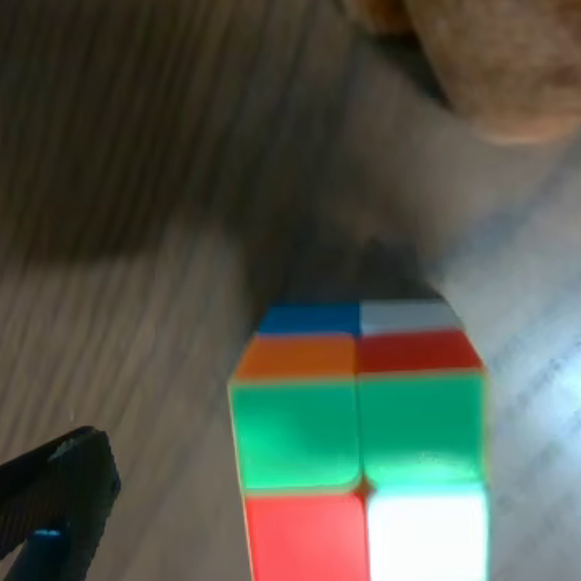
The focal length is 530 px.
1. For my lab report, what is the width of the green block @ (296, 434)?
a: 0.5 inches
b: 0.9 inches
b
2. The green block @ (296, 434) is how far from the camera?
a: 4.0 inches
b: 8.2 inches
a
